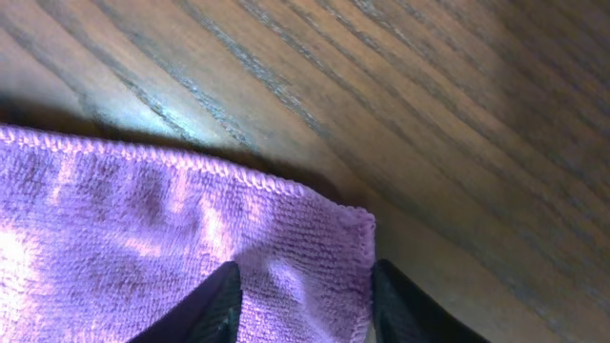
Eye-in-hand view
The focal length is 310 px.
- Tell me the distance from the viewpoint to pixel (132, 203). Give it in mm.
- 95 millimetres
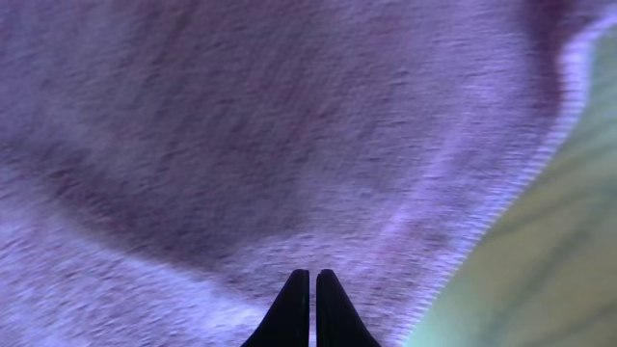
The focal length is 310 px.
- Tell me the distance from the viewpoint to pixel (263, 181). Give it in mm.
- 106 millimetres
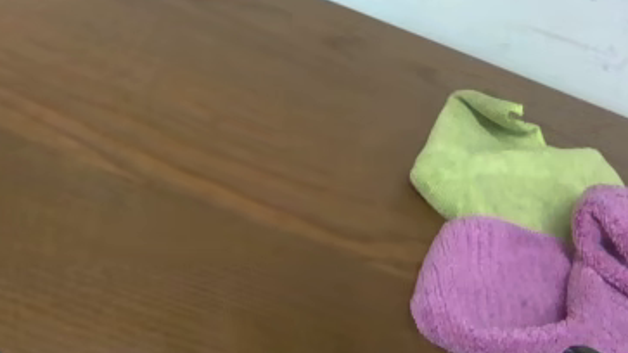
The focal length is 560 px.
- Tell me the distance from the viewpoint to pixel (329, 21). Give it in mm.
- 557 millimetres
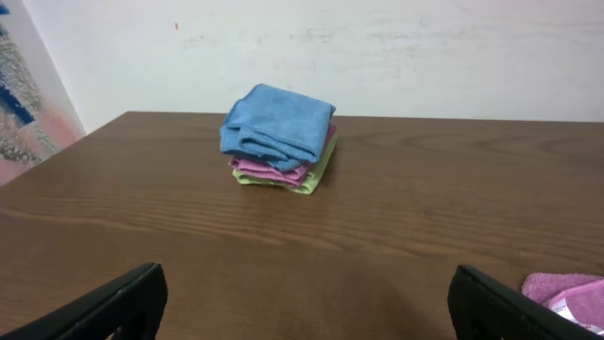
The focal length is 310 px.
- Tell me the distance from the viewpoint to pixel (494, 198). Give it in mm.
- 376 millimetres
